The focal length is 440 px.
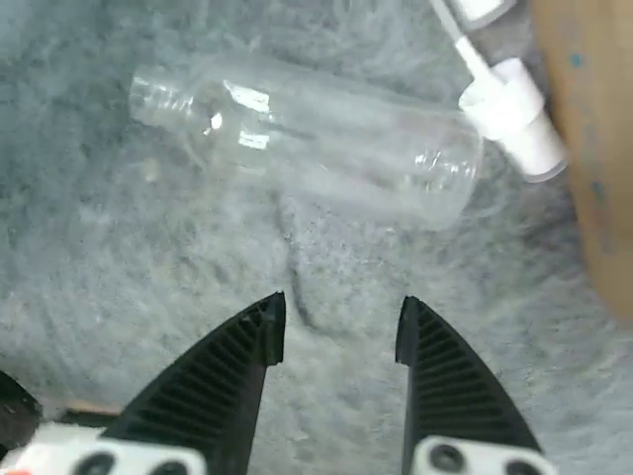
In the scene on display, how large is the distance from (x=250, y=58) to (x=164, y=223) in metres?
0.079

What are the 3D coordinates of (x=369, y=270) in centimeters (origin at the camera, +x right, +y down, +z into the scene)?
(2.0, 1.5, 20.4)

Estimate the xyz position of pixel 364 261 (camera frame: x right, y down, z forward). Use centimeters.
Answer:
(1.7, 1.1, 20.2)

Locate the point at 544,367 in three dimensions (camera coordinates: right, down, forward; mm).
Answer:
(109, 65, 224)

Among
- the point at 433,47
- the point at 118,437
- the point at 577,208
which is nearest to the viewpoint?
the point at 118,437

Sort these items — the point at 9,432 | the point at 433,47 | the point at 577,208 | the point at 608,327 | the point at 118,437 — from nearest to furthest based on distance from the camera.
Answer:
the point at 118,437, the point at 433,47, the point at 577,208, the point at 608,327, the point at 9,432

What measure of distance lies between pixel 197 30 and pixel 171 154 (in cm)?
4.9

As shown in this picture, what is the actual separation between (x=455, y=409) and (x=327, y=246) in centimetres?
11.5

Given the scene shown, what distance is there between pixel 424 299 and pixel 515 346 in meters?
0.053

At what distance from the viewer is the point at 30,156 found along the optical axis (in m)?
0.185

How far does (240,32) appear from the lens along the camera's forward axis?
163 mm

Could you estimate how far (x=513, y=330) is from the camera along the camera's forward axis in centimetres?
21.5

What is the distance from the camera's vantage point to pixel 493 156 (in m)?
0.183

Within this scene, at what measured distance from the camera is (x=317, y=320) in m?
0.216

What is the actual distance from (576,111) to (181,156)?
0.148 m

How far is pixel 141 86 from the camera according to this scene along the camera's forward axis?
0.562 feet

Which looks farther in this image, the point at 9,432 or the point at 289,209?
the point at 9,432

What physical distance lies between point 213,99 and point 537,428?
23.4 centimetres

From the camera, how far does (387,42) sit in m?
0.164

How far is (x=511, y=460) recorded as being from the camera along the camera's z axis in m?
0.076

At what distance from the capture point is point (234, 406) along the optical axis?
0.088 m

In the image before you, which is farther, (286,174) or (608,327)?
(608,327)

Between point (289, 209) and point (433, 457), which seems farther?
point (289, 209)
